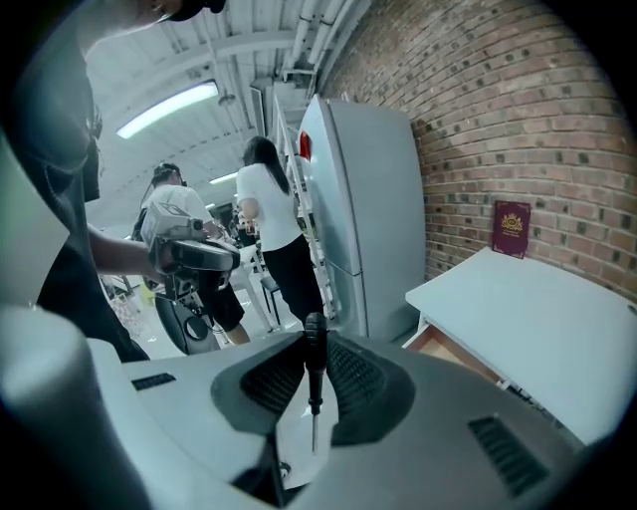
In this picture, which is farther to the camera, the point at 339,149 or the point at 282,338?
the point at 339,149

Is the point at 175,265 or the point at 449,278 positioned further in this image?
the point at 449,278

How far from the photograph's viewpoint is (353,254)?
0.693 meters

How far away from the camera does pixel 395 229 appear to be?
2.366 ft

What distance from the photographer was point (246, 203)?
709 millimetres

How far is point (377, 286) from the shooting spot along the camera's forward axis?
78.4 cm

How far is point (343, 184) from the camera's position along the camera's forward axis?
0.594 metres

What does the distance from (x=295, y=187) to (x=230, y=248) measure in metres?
0.944

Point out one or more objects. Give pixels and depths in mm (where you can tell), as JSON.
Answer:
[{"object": "dark red book", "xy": [513, 230]}, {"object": "drawer", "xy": [450, 350]}, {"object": "black-handled screwdriver", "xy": [316, 372], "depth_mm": 99}]

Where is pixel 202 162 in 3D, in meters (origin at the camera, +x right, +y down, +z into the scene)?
(-2.637, -2.164, 2.677)

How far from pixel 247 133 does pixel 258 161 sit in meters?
2.439

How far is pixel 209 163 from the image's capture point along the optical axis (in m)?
2.824

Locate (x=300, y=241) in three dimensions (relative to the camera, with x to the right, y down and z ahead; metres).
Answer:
(-0.103, -0.092, 0.956)

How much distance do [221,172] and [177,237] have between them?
4570mm

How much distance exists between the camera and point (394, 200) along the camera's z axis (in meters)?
0.678

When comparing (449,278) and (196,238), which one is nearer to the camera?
(196,238)

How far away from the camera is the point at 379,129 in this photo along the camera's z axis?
566mm

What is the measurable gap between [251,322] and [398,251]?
1673 millimetres
